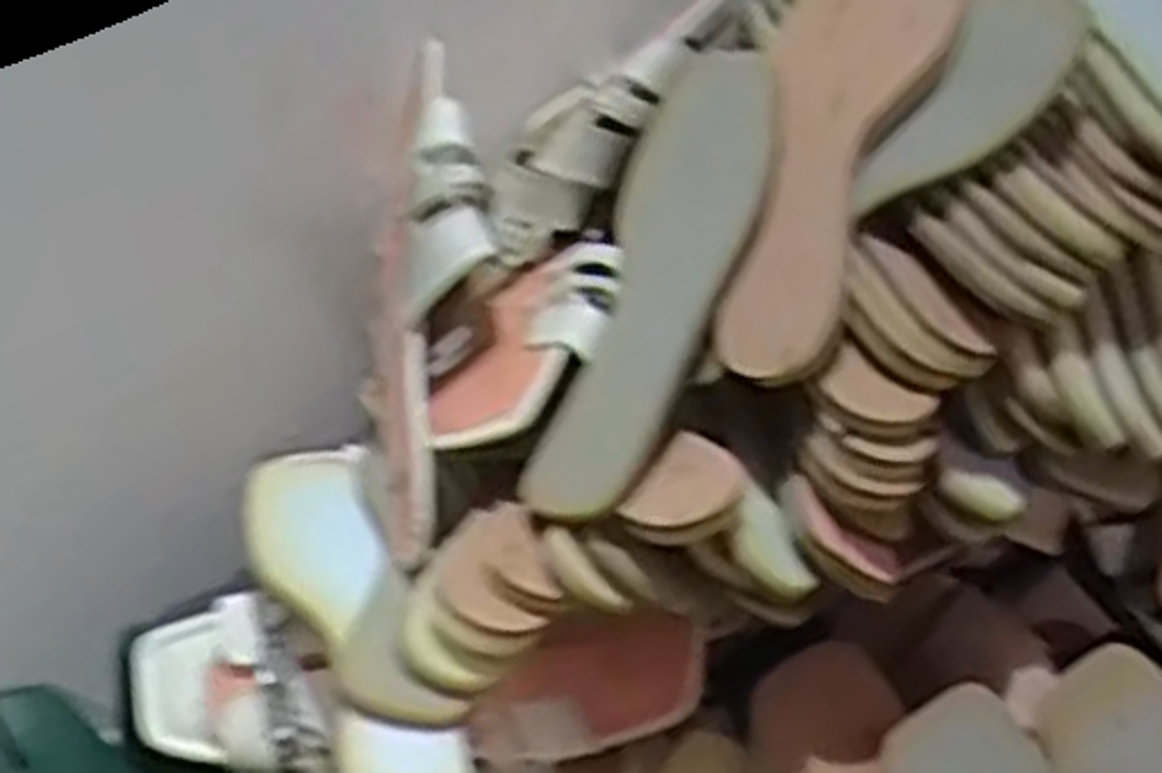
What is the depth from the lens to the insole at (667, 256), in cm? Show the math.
Opposite edges: (748, 52), (566, 521)
True span across the line of sight: about 22.2 cm
Span in the image = sqrt((748 - 566)^2 + (521 - 52)^2) = 503 px
Focal length: about 1450 px
Depth = focal length * true span / span in the image = 1450 * 22.2 / 503 = 64.0 cm
